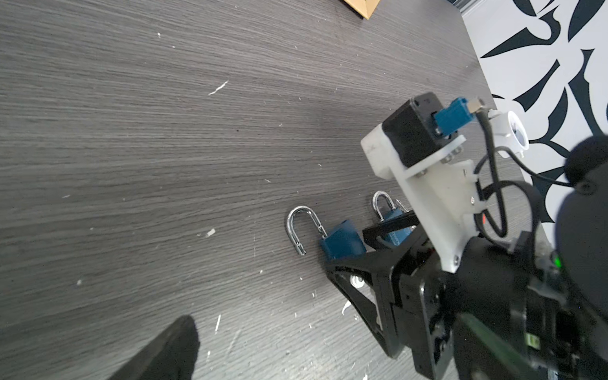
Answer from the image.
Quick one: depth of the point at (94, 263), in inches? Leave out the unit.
6.4

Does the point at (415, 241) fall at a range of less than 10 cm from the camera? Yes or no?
no

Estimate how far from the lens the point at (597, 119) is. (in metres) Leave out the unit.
0.513

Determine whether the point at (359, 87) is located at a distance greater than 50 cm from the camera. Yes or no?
no

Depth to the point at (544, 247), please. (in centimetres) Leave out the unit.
13.5

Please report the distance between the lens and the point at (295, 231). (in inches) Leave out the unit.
9.2

